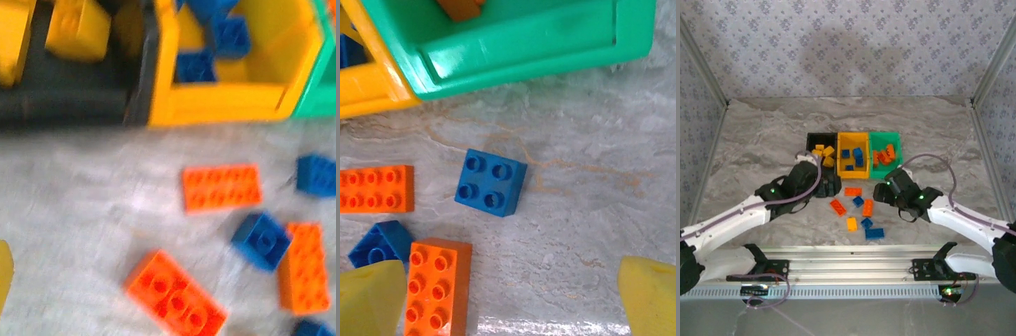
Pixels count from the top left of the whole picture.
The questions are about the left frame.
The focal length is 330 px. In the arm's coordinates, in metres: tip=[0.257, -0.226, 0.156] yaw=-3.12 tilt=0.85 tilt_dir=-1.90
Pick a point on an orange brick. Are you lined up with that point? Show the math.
Orange brick: pixel (175, 295)
Spot straight below the gripper: (98, 253)
Error right in the picture ≈ 0.045 m
Error up in the picture ≈ -0.025 m
Picture right, in the arm's axes = (cos(yaw), sin(yaw)) = (cos(-3.12), sin(-3.12)) = (-1.000, -0.022)
Picture up, in the arm's axes = (-sin(yaw), cos(yaw)) = (0.022, -1.000)
Move = error right × picture right + error up × picture up = 0.045 × (-1.000, -0.022) + (-0.025) × (0.022, -1.000) = (-0.046, 0.024) m
Goal = tip + move = (0.257, -0.226) + (-0.046, 0.024) = (0.211, -0.202) m
Length of the move = √((-0.046)² + 0.024²) = 0.052 m
Lined up (within 0.02 m)? 0.052 ≥ 0.02, so no
